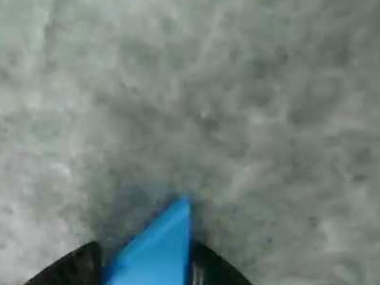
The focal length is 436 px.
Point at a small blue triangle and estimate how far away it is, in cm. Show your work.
Location: (154, 277)
Endpoints: (103, 269), (189, 273)
Size in the image = √((189 - 103)² + (273 - 269)²) = 86 px
Physical size ≈ 2.3 cm
Depth = focal length · physical size / size in the image = 436 · 2.3 / 86 = 11.7 cm
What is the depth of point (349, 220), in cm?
11.0
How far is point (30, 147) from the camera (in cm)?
10.6
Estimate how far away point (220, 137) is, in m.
0.102
